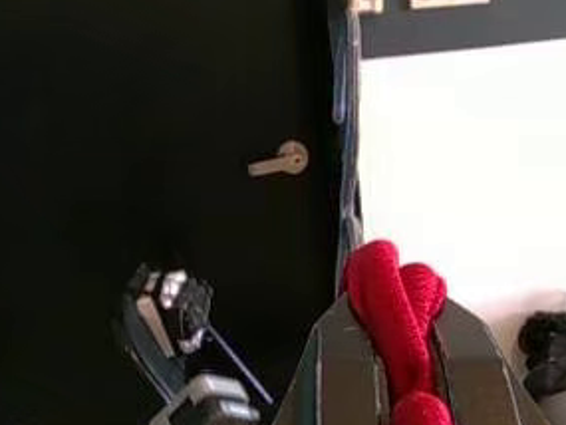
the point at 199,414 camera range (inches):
20.2
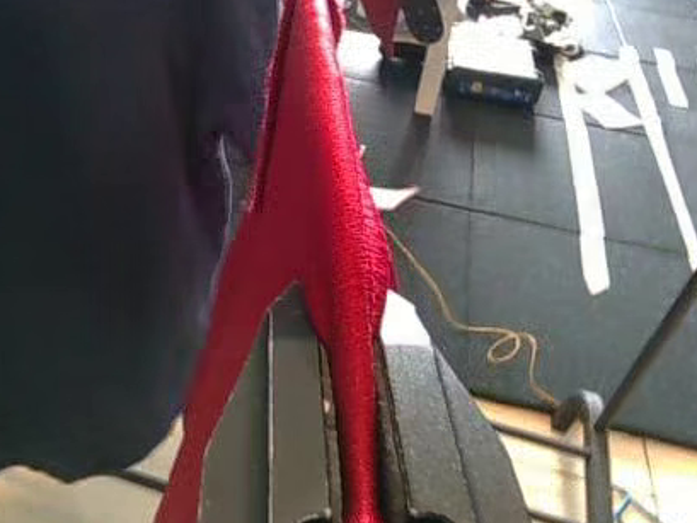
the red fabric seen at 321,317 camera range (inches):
3.3
